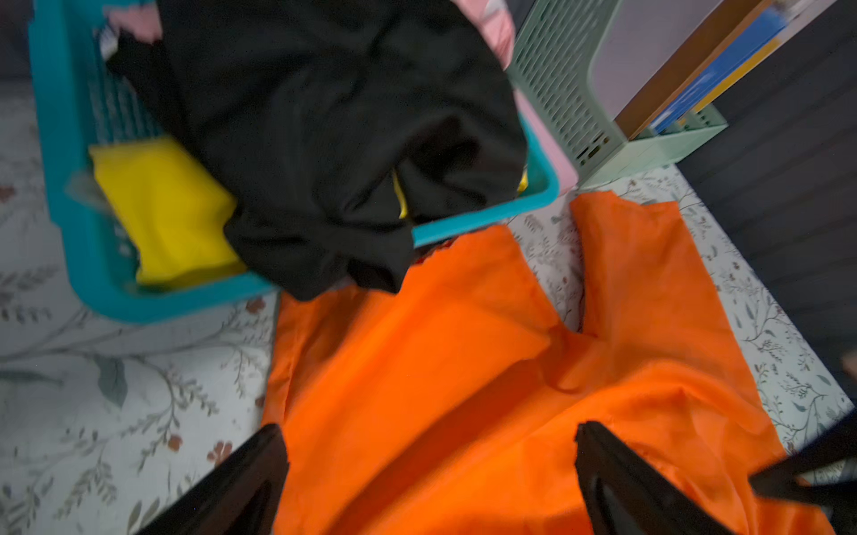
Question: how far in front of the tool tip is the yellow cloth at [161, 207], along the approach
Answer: I'd say 94 millimetres.

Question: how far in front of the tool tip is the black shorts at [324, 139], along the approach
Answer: I'd say 108 millimetres.

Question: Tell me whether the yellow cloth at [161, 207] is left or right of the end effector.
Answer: Hmm, left.

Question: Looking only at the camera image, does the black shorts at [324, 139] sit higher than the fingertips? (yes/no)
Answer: Yes.

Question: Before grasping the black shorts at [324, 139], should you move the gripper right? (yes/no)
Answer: No

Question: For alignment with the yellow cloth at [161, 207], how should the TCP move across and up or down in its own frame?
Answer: Shift 143 millimetres to the left and 42 millimetres up.

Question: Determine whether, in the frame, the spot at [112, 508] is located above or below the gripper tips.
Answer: The spot at [112, 508] appears below the gripper tips in the frame.

